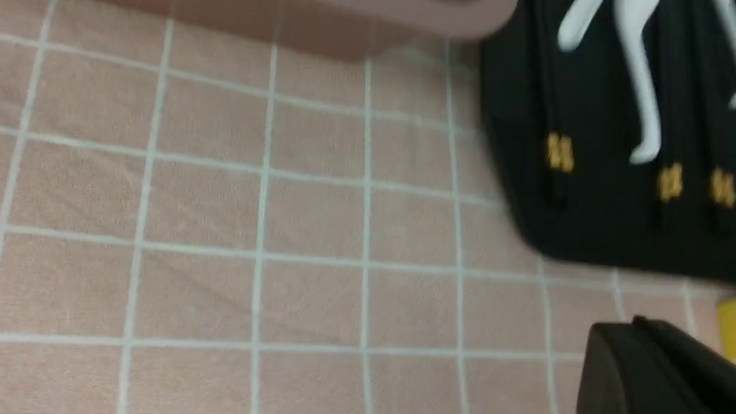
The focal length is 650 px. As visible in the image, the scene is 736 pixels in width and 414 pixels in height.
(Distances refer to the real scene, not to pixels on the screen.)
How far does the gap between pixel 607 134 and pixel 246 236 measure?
198 mm

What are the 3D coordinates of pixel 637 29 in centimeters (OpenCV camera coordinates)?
(14.9, -9.8, 36.0)

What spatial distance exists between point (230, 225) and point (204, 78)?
6.6 cm

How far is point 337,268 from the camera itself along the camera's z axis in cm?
28.1

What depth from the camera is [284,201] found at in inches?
11.06

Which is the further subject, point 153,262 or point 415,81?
point 415,81

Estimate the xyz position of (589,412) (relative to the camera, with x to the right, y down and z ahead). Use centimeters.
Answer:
(3.7, 3.5, 10.9)

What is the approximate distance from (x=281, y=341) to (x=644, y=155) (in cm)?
21.2

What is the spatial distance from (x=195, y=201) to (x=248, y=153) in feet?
0.103

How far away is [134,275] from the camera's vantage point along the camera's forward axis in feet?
0.827

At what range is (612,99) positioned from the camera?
1.152ft

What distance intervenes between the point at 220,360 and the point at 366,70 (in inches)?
5.93

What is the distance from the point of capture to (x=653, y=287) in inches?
13.34

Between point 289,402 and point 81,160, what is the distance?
0.126m

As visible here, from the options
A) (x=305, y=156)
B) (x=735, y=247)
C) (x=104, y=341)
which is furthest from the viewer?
(x=735, y=247)

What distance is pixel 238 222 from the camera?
0.271m

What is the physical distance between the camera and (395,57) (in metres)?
0.323

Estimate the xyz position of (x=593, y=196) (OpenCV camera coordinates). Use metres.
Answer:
(0.114, -0.005, 0.329)

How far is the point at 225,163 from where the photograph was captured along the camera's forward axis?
0.908ft

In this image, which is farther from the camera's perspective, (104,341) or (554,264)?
(554,264)

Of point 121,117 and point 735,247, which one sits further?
point 735,247

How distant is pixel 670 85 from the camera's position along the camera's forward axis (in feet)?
1.194

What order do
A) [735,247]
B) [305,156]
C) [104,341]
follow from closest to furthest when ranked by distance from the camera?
[104,341], [305,156], [735,247]
